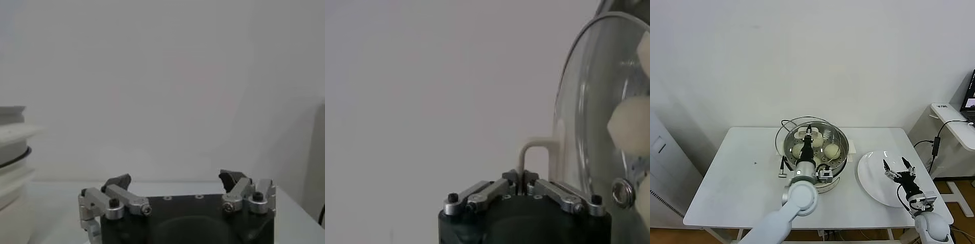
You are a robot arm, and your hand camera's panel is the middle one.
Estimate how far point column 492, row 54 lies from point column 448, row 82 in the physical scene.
approximately 12.3 cm
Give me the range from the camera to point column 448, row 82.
approximately 52.6 cm
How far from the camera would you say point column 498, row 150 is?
approximately 51.4 cm
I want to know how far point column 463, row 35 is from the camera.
approximately 52.1 cm
